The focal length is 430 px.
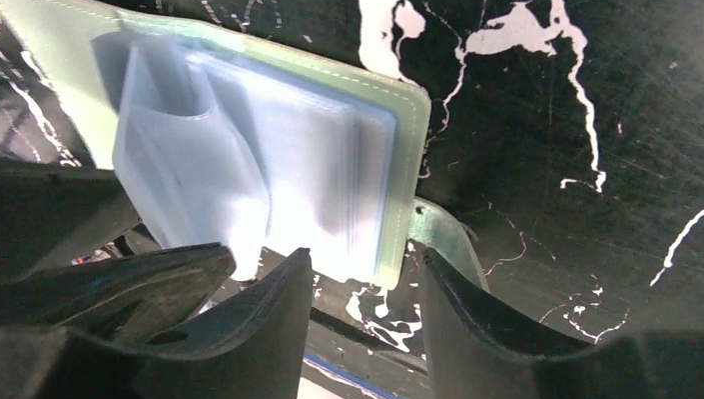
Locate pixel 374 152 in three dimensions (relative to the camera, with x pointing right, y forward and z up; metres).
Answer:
(0.007, 0.132, 0.014)

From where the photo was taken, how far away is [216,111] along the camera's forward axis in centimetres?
14.4

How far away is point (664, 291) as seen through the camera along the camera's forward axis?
122 millimetres

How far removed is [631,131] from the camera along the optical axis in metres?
0.094

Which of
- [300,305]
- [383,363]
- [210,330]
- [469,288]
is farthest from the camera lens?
[383,363]

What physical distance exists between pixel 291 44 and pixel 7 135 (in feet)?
0.859

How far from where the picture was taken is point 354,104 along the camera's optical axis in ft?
0.402

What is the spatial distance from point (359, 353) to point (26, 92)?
0.780 ft

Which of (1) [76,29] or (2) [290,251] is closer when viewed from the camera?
(1) [76,29]

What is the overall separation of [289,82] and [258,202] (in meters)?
0.057

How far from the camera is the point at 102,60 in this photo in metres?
0.164

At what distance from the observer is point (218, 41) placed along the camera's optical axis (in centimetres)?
13.2

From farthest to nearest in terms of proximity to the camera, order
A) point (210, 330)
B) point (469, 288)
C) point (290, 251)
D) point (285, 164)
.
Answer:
point (290, 251) → point (285, 164) → point (469, 288) → point (210, 330)

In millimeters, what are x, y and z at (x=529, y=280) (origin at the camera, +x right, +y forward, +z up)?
(61, 146, -28)

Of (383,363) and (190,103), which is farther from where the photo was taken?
(383,363)

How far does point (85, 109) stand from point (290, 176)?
0.364 feet

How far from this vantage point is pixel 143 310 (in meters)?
0.118

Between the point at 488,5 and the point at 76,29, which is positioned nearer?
the point at 488,5

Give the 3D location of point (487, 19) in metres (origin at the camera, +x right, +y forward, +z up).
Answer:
(0.029, 0.092, 0.039)

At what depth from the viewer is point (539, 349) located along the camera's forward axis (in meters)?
0.064

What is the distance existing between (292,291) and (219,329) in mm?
38

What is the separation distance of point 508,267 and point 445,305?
2.19 inches

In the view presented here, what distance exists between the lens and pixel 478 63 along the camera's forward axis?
100 mm
